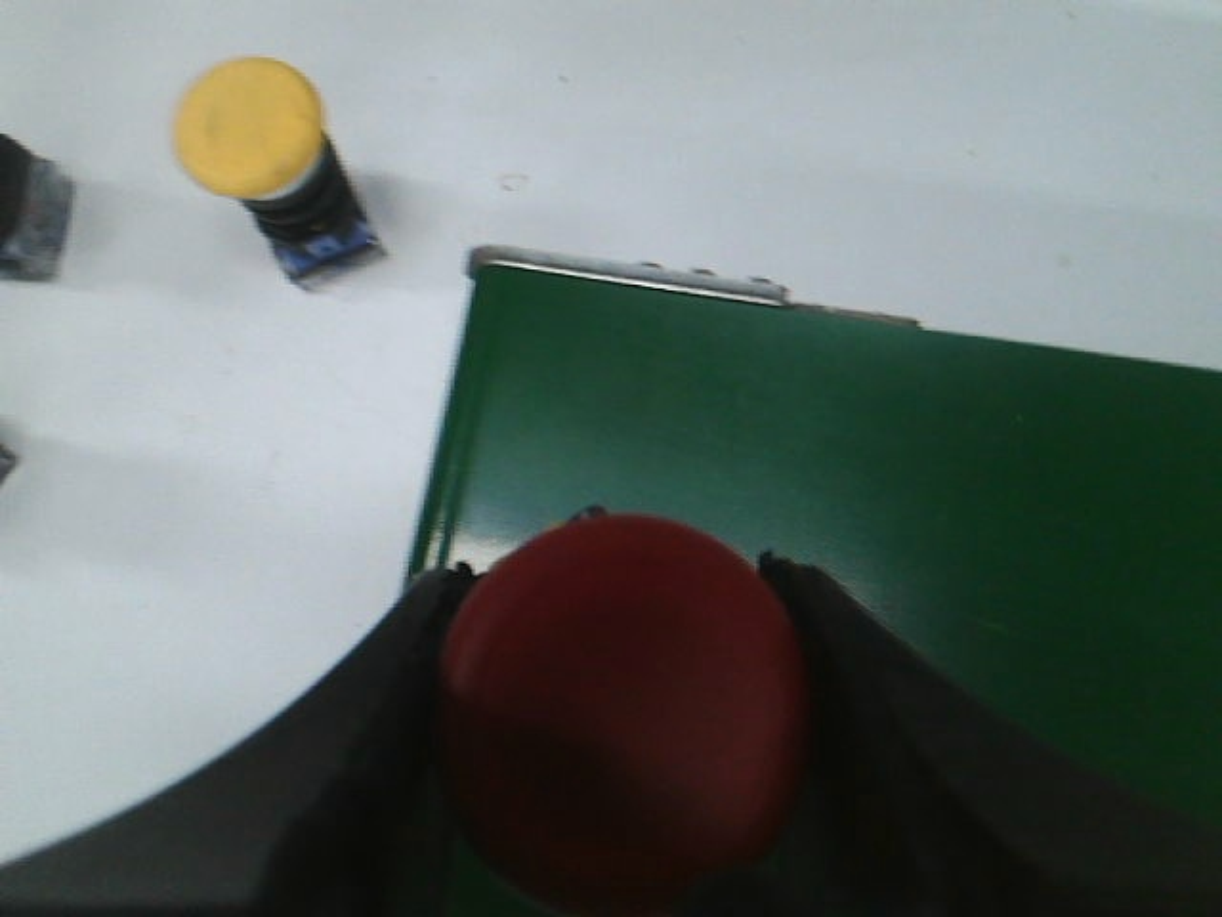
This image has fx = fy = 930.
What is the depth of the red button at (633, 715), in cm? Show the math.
Real size ≈ 3.7 cm
Opposite edges: (443, 715), (802, 715)
Size in the image = 802 - 443 = 359 px
Depth = focal length · real size / size in the image = 930 · 3.7 / 359 = 9.6 cm
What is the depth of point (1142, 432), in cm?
22.2
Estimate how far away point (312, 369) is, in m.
0.30
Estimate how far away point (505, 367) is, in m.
0.23
